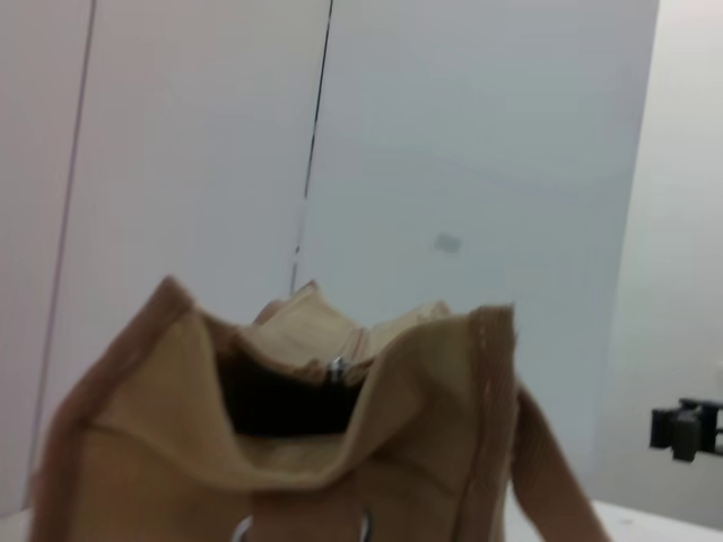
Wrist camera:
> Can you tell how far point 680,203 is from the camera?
1644 millimetres.
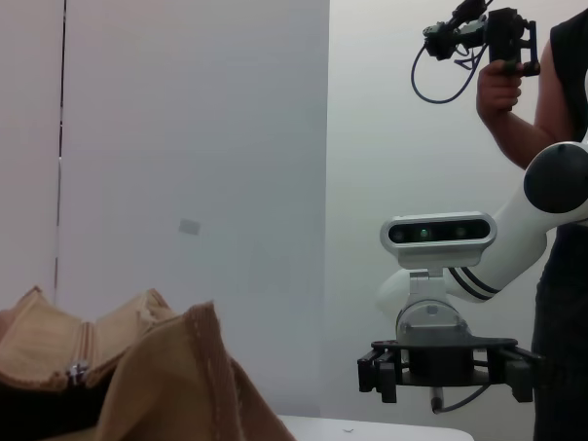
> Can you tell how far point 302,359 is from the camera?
837 millimetres.
